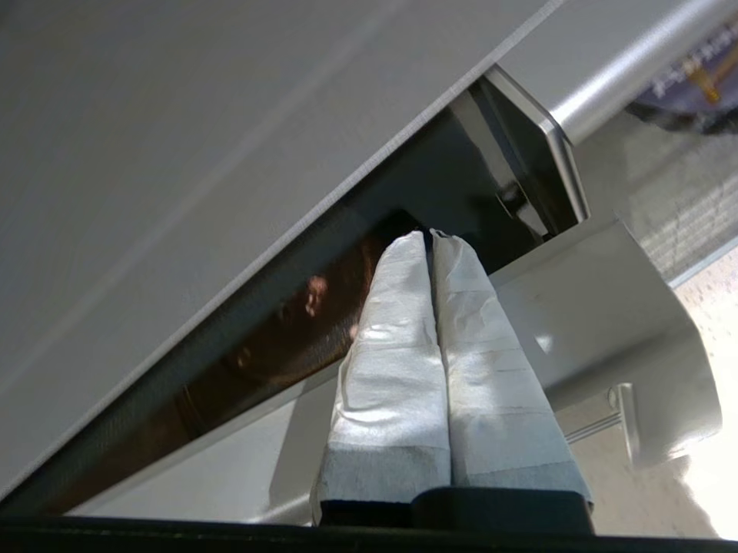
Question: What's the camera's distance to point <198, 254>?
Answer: The range from the camera to point <198, 254> is 14.7 cm.

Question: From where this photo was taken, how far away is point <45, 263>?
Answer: The distance from the camera to point <45, 263> is 19.5 cm.

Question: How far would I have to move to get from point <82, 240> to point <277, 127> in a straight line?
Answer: The segment joining point <82, 240> and point <277, 127> has a length of 9.4 cm.

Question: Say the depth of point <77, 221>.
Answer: The estimated depth of point <77, 221> from the camera is 18.9 cm.

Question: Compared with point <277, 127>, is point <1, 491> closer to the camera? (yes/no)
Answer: no

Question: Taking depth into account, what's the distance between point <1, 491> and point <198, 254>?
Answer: The direct distance between point <1, 491> and point <198, 254> works out to 11.9 cm.

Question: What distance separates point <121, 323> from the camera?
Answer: The camera is separated from point <121, 323> by 16.0 cm.

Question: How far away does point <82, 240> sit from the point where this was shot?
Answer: In camera coordinates, point <82, 240> has a depth of 18.4 cm.

